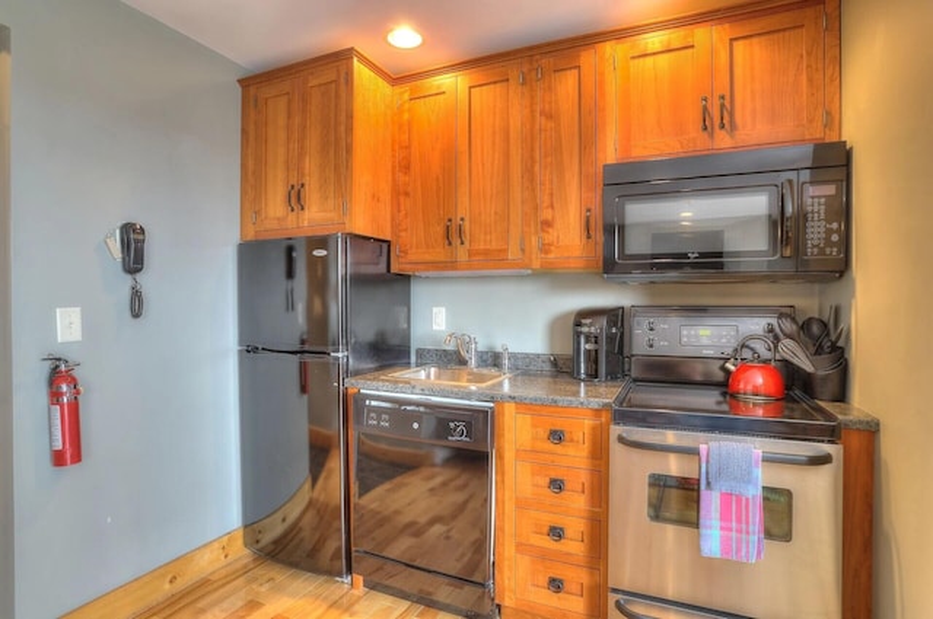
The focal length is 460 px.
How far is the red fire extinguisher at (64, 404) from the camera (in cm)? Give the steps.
Edge pixels: (60, 356), (68, 466)
Physical size across the line of sight ~ 38.5 cm
Size in pixels = sqrt((68 - 60)**2 + (466 - 356)**2) = 110 px
Depth = focal length * physical size / size in pixels = 460 * 38.5 / 110 = 161.0 cm
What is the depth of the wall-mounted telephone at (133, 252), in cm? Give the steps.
Edge pixels: (130, 221), (135, 275)
Physical size across the line of sight ~ 21.7 cm
Size in pixels = sqrt((135 - 130)**2 + (275 - 221)**2) = 54 px
Depth = focal length * physical size / size in pixels = 460 * 21.7 / 54 = 184.9 cm
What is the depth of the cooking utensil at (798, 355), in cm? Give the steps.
Edge pixels: (777, 346), (816, 369)
Physical size across the line of sight ~ 16.2 cm
Size in pixels = sqrt((816 - 777)**2 + (369 - 346)**2) = 45 px
Depth = focal length * physical size / size in pixels = 460 * 16.2 / 45 = 165.6 cm
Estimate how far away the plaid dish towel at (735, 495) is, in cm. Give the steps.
Edge pixels: (730, 441), (730, 560)
Physical size across the line of sight ~ 35.5 cm
Size in pixels = 560 - 441 = 119 px
Depth = focal length * physical size / size in pixels = 460 * 35.5 / 119 = 137.2 cm
